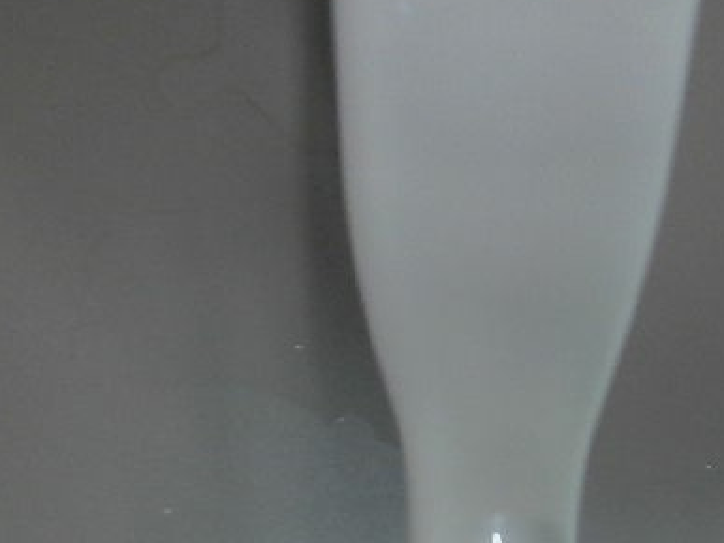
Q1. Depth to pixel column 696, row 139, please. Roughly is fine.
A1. That's 27 cm.

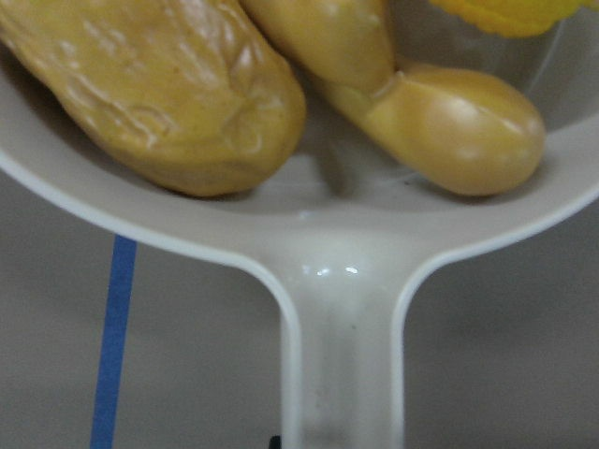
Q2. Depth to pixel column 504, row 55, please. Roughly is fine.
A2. That's 16 cm.

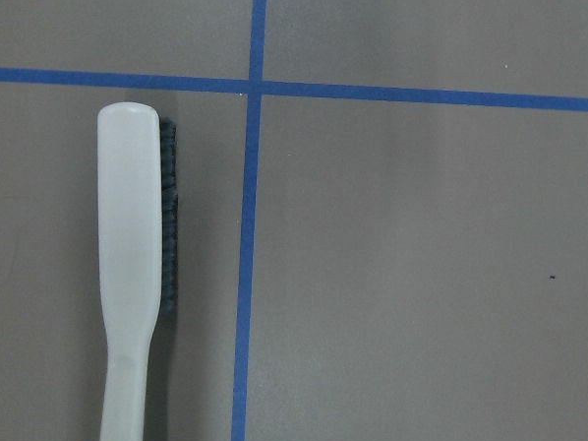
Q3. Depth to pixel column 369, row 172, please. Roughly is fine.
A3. That's 34 cm.

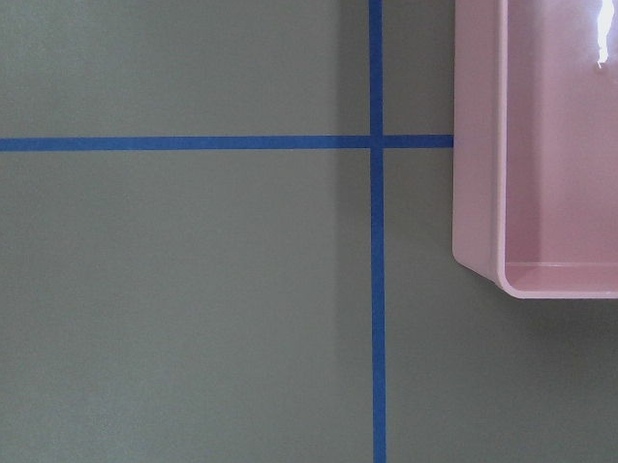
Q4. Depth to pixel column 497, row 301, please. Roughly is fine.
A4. That's 35 cm.

